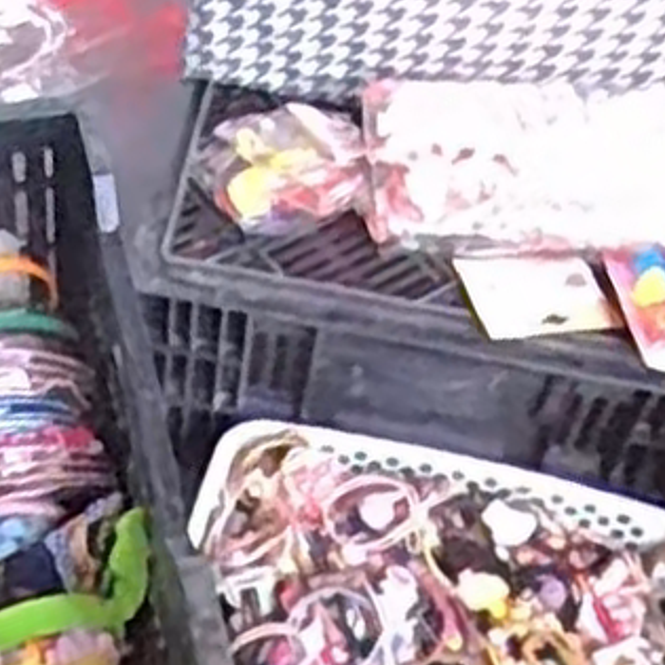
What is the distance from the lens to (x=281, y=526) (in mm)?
850

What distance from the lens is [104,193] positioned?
2.681 feet

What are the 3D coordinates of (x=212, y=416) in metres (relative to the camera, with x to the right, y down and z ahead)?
(-0.079, 0.055, 0.926)

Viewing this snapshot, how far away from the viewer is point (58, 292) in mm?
943

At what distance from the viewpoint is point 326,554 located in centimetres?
83.2

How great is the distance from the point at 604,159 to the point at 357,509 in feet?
0.836

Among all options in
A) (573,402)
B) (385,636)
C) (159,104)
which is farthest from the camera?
(159,104)

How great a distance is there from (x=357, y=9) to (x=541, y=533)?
336 mm

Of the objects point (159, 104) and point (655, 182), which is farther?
point (159, 104)

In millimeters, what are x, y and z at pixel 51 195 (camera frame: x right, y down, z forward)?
(-181, -88, 888)

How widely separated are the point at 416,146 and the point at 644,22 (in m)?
0.159

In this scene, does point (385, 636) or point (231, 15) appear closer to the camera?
point (385, 636)

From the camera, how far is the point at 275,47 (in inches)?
35.35

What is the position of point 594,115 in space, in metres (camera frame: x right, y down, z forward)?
(0.160, -0.134, 0.863)

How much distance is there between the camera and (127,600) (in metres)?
0.755

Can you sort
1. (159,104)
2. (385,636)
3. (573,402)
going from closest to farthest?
(385,636), (573,402), (159,104)

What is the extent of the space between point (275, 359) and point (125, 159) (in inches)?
15.95

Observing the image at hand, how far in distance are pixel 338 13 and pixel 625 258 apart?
0.759 ft

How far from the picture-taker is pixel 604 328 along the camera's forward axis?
865 mm

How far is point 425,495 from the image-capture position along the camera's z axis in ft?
2.865

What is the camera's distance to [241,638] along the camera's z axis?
795 mm

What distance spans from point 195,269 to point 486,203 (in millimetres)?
180
